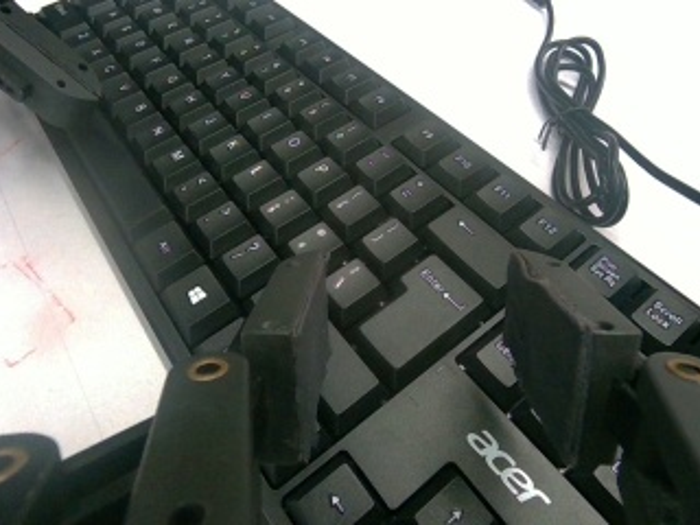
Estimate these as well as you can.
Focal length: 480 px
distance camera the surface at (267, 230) 158 millimetres
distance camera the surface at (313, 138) 184 millimetres
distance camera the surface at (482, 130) 208 millimetres
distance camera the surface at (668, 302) 126 millimetres
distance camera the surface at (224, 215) 161 millimetres
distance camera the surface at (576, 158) 186 millimetres
